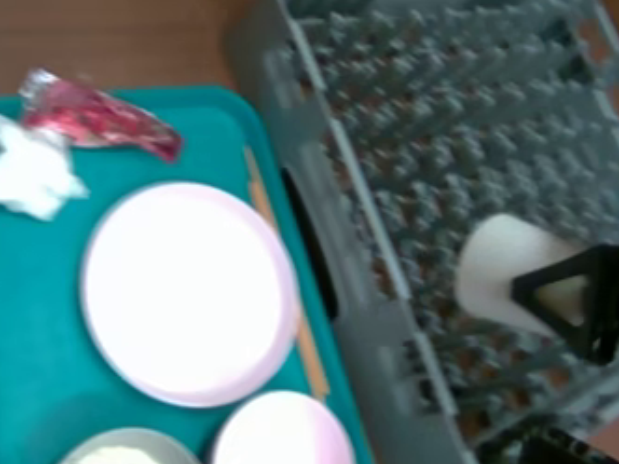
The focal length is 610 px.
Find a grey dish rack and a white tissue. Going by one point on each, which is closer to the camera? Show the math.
Grey dish rack: at (437, 79), depth ≈ 70.0 cm
White tissue: at (23, 179), depth ≈ 45.6 cm
Depths: 45.6 < 70.0
Closer to the camera: white tissue
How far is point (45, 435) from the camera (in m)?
0.434
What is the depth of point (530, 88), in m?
0.780
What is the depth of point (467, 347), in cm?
60.9
